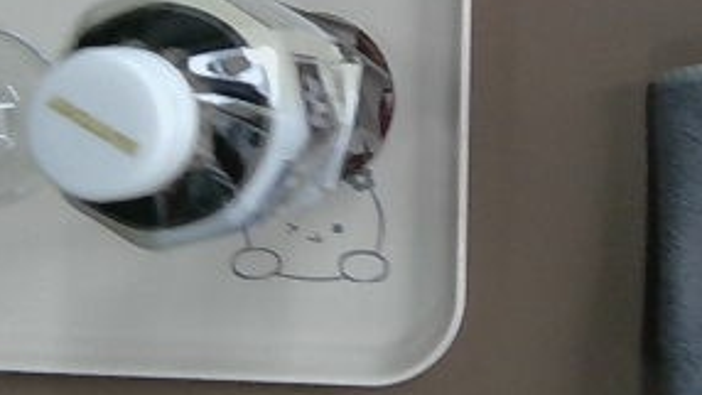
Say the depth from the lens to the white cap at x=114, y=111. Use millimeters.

Somewhere near 226 millimeters.

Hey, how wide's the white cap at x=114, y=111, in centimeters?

Somewhere near 3.4 centimeters.

